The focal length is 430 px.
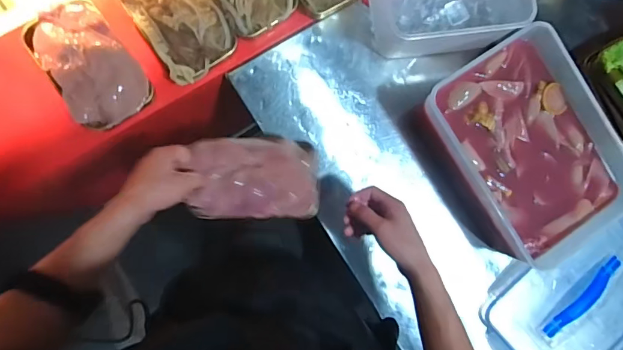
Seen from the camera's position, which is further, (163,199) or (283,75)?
(283,75)

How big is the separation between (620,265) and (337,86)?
0.584 meters

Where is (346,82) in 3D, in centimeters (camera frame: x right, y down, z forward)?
(5.8, -15.1, 71.2)

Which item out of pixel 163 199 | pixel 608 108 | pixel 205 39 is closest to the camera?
pixel 163 199

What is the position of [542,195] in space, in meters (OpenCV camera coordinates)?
(0.358, 0.031, 0.644)

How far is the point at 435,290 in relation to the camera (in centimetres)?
50.5

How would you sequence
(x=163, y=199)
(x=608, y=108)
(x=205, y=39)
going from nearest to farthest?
1. (x=163, y=199)
2. (x=205, y=39)
3. (x=608, y=108)

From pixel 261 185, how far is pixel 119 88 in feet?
0.804

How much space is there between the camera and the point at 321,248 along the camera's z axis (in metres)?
0.830

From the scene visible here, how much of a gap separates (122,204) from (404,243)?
1.083ft

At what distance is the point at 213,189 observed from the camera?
603 mm

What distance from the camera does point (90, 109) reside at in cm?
64.0

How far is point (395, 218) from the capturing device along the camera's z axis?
54.4cm

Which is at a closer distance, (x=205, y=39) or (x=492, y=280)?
(x=205, y=39)

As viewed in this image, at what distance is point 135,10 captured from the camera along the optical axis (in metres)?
0.642

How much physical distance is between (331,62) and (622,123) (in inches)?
20.02

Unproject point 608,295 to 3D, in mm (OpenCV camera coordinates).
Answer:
(519, 211, 713)

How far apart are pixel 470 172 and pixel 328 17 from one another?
33.5 cm

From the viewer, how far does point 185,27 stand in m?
0.645

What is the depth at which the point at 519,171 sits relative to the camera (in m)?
0.637

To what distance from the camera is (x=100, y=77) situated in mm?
632

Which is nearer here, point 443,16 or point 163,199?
point 163,199

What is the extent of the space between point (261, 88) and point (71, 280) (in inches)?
15.00
